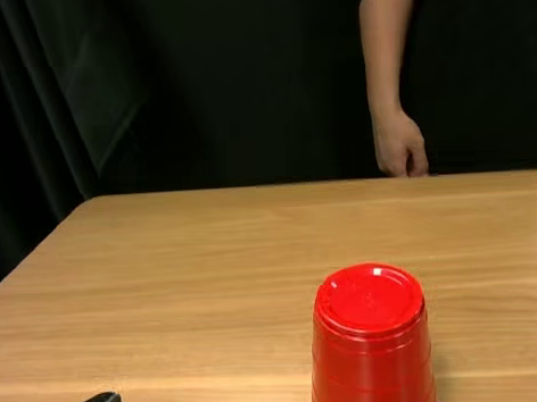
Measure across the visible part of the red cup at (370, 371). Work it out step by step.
Actual span ≈ 7.1 cm
Edges: (313, 380), (430, 363)
Span in the image = √((430 - 313)² + (380 - 363)²) = 118 px
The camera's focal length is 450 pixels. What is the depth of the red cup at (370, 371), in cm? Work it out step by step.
Distance = focal length · actual span / span in the image = 450 · 7.1 / 118 = 27.1 cm
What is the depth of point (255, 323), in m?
0.406
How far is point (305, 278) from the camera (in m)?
0.453
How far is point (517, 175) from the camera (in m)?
0.604
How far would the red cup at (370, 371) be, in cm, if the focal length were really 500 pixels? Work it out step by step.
Distance = focal length · actual span / span in the image = 500 · 7.1 / 118 = 30.1 cm
